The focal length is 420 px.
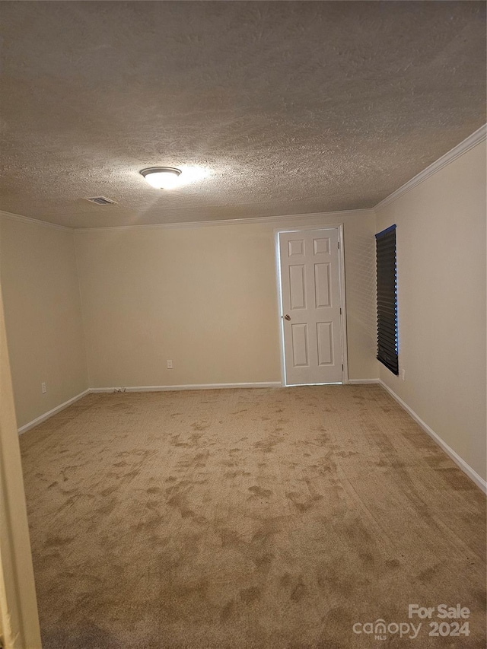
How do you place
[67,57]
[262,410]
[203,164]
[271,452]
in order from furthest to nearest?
[262,410], [271,452], [203,164], [67,57]

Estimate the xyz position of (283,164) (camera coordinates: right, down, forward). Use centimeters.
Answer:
(29, -115, 305)

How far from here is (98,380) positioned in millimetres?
6145

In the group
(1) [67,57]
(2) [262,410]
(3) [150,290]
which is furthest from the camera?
(3) [150,290]

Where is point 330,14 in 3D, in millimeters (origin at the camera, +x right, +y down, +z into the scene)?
(272, -971, 1323)

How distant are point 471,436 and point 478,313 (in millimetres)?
910

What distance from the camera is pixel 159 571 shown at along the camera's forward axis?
2326 mm

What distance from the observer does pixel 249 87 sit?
1.78 meters

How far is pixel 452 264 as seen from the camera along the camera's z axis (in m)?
3.17

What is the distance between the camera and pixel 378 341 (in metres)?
5.59

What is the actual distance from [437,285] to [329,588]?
7.91 feet

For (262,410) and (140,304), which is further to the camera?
(140,304)

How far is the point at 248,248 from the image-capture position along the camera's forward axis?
5.73 metres

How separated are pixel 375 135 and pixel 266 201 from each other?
2.06 meters

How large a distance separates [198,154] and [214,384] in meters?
3.86

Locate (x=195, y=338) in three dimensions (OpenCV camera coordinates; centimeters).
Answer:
(-67, 20, 596)

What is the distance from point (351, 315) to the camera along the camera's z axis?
5.69m

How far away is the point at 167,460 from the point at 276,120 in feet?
9.35

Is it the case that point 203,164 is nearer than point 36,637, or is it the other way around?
point 36,637

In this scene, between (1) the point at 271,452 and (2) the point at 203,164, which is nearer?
(2) the point at 203,164

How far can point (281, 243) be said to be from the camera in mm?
5664

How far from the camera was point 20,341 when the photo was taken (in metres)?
4.60

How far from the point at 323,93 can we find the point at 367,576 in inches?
93.2
